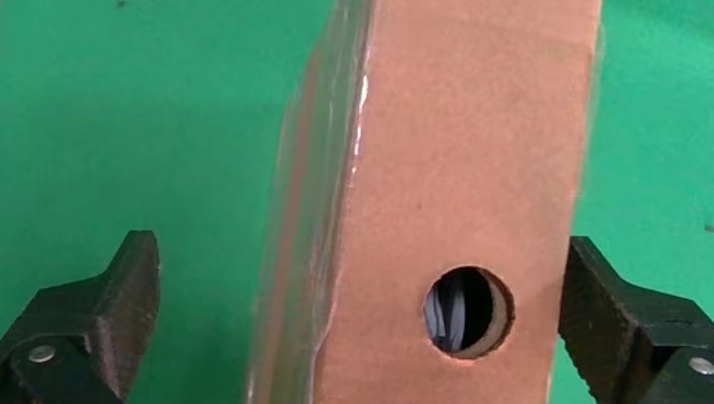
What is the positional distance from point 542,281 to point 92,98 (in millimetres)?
305

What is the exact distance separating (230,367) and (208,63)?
174 mm

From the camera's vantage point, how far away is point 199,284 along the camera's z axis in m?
0.362

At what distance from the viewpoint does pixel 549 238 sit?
0.132m

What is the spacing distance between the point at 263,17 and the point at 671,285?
28.7 centimetres

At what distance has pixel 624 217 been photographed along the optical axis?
39.0cm

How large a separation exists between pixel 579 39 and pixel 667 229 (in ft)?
0.972

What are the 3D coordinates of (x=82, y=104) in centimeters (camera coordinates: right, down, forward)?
(-15.6, -5.5, 35.9)

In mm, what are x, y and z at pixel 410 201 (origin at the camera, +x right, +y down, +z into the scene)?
(10, 0, 126)

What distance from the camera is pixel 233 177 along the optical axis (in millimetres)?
367

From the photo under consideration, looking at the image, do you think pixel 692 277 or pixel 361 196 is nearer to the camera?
pixel 361 196

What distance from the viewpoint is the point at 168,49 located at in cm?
36.7

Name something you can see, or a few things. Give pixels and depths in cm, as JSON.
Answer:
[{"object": "cardboard box", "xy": [441, 196], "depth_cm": 12.8}]

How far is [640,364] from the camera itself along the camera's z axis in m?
0.116

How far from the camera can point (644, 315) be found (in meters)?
0.119

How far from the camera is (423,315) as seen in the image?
0.126 metres
